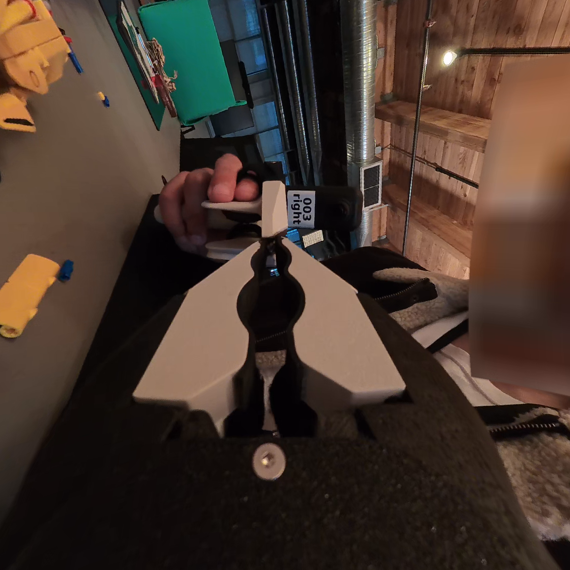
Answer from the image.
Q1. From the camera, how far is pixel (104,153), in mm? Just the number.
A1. 277

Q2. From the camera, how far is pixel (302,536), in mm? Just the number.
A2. 44

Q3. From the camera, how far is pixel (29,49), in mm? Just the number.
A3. 116

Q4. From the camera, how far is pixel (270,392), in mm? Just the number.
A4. 287

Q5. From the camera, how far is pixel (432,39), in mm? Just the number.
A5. 2999

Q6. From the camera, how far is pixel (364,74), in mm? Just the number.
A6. 3138

